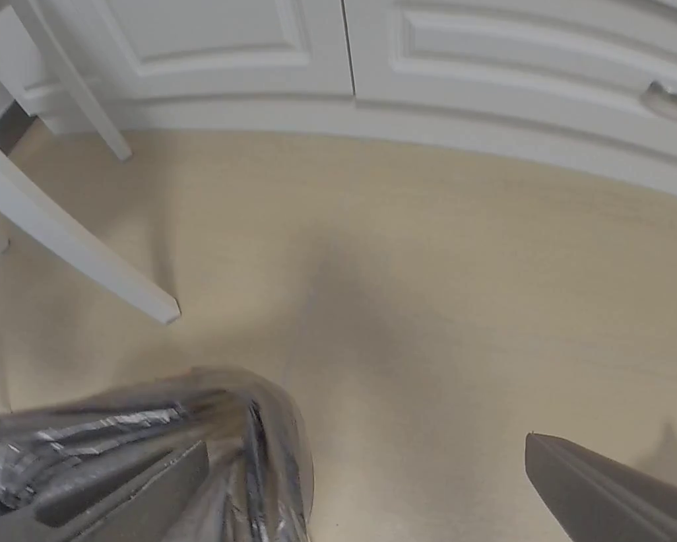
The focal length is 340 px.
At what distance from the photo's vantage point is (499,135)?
415 millimetres

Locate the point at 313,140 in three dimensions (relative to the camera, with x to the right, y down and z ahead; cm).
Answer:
(-3.9, -20.1, 51.1)

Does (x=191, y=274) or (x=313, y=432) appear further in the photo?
(x=191, y=274)

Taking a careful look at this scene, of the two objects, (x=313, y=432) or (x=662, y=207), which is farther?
(x=662, y=207)

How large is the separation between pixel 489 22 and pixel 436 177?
0.21 m

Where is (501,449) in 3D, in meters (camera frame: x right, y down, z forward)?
(0.155, 0.173, 0.285)

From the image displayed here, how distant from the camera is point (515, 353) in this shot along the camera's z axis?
0.33 meters

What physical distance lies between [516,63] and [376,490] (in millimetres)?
463

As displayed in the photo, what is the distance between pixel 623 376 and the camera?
0.29m

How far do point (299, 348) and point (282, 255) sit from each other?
0.396ft

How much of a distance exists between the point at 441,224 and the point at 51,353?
576 millimetres

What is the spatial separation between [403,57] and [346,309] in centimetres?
29.5

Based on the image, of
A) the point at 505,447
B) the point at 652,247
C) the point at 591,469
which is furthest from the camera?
the point at 652,247

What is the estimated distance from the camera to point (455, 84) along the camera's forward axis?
0.36 meters

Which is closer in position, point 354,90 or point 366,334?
point 366,334

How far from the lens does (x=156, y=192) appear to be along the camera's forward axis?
51.5cm

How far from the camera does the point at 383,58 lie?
0.36 metres

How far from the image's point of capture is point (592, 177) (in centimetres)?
40.8

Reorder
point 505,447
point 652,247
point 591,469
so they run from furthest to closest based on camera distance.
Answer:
point 652,247 > point 505,447 > point 591,469

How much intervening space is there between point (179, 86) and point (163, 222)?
0.701 feet

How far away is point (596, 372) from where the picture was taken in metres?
0.30

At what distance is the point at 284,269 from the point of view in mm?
413

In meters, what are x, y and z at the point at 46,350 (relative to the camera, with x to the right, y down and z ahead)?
(-0.434, 0.116, 0.410)
